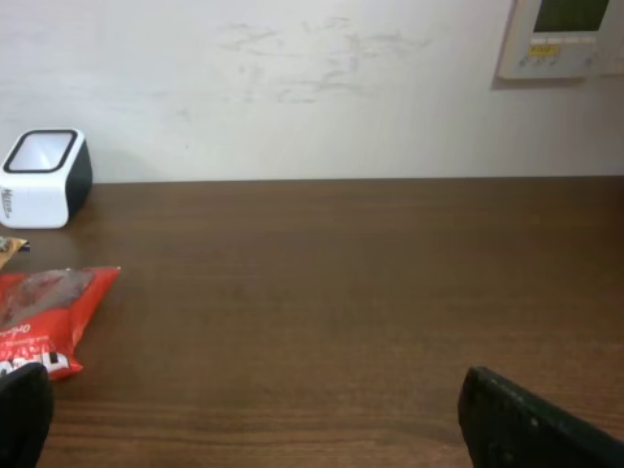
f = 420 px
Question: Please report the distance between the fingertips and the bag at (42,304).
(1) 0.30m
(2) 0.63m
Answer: (1) 0.30m

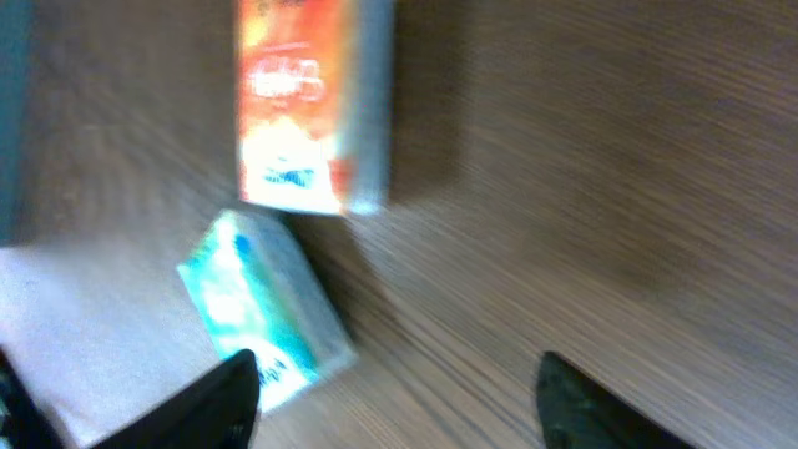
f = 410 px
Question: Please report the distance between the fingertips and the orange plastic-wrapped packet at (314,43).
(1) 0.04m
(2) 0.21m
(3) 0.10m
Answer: (3) 0.10m

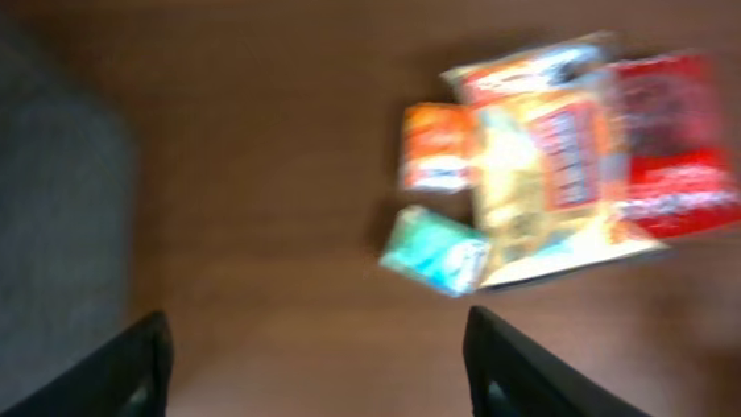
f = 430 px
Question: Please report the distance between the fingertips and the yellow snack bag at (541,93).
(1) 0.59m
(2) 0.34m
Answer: (2) 0.34m

